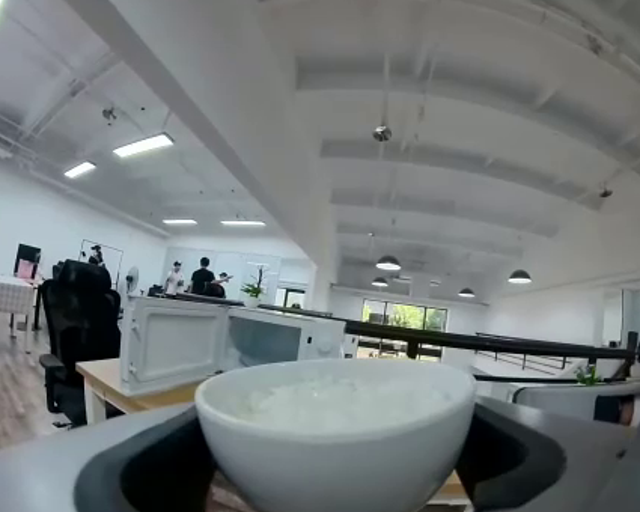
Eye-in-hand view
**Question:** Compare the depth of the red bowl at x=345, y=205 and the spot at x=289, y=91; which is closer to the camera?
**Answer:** This image doesn't seem to have a red bowl in it.

**Question:** Do you see a bowl anywhere? Yes or no?
**Answer:** yes

**Question:** Locate a microwave with one point.
**Answer:** x=229, y=344

